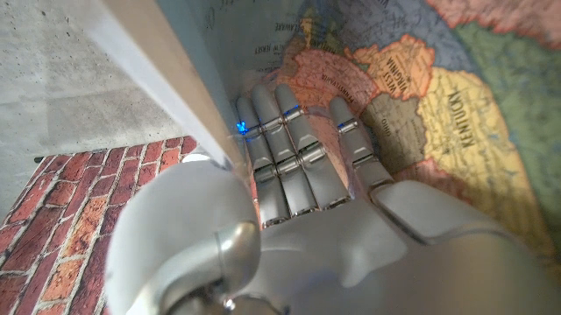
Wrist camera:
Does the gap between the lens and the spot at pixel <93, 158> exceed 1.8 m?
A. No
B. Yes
A. No
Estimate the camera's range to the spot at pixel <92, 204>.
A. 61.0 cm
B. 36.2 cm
A. 61.0 cm
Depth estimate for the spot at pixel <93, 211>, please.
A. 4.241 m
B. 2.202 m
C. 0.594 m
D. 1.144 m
C. 0.594 m
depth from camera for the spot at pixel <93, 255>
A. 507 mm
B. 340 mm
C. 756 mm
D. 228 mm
A. 507 mm
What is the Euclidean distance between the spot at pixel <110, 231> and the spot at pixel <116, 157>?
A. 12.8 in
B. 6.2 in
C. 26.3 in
A. 12.8 in
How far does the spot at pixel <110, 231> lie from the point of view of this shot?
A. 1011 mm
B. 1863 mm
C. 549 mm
C. 549 mm
